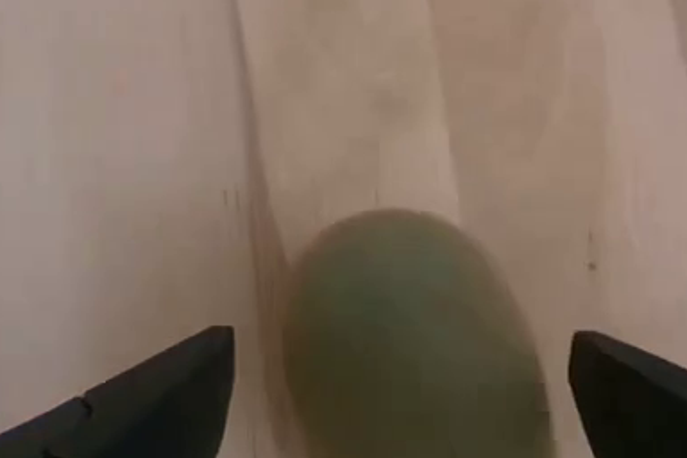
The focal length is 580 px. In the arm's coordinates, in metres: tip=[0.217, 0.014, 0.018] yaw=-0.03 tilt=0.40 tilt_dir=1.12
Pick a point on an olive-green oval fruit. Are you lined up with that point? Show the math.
Olive-green oval fruit: at (417, 385)
Where the gripper would land: (389, 333)
Error right in the picture ≈ 0.006 m
Error up in the picture ≈ -0.012 m
Picture right, in the arm's axes = (cos(yaw), sin(yaw)) = (cos(-0.03), sin(-0.03)) = (1.000, -0.030)
Picture up, in the arm's axes = (-sin(yaw), cos(yaw)) = (0.030, 1.000)
Move = error right · picture right + error up · picture up = 0.006 · (1.000, -0.030) + (-0.012) · (0.030, 1.000) = (0.006, -0.012) m
Goal = tip + move = (0.217, 0.014) + (0.006, -0.012) = (0.223, 0.002) m
Distance to move = √(0.006² + (-0.012)²) = 0.013 m
Lined up (within 0.02 m)? 0.013 < 0.02, so yes
